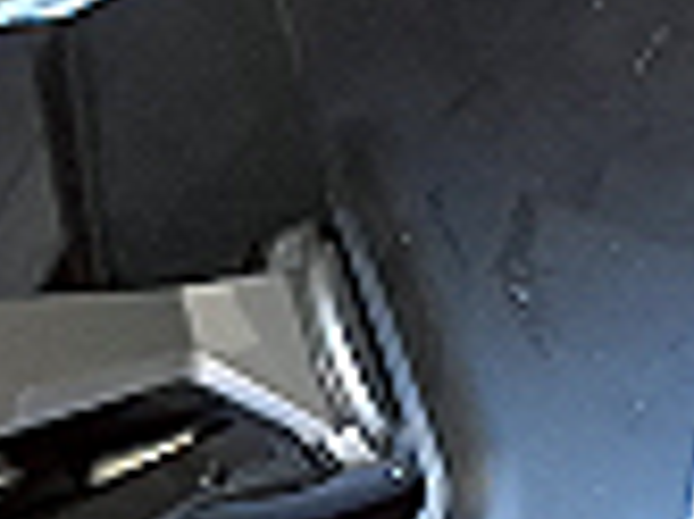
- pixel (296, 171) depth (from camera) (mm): 465
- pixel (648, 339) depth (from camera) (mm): 377
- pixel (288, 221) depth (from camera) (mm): 460
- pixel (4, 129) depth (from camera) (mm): 502
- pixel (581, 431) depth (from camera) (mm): 380
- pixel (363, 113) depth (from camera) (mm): 430
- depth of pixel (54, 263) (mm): 475
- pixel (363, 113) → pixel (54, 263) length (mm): 229
